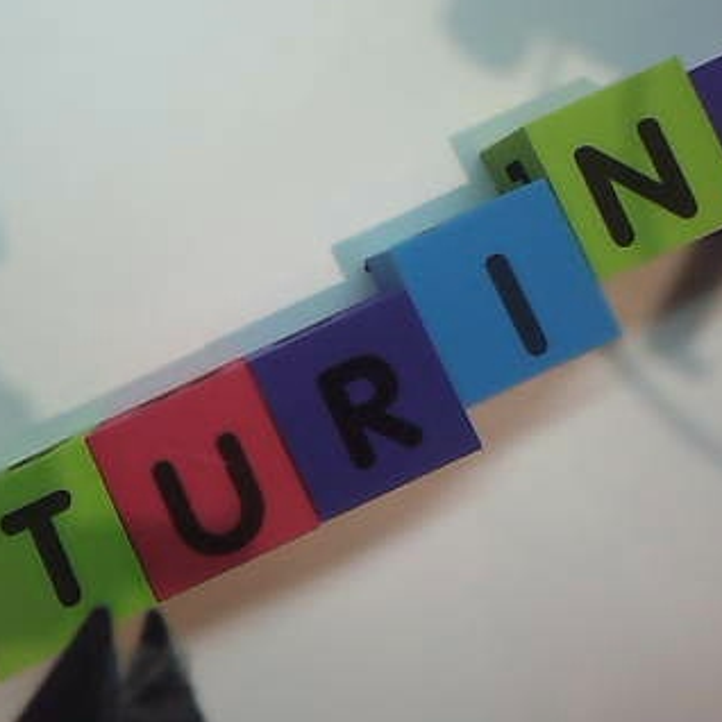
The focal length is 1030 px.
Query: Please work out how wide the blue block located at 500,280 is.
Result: Roughly 0.050 m.
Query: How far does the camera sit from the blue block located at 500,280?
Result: Roughly 0.295 m.
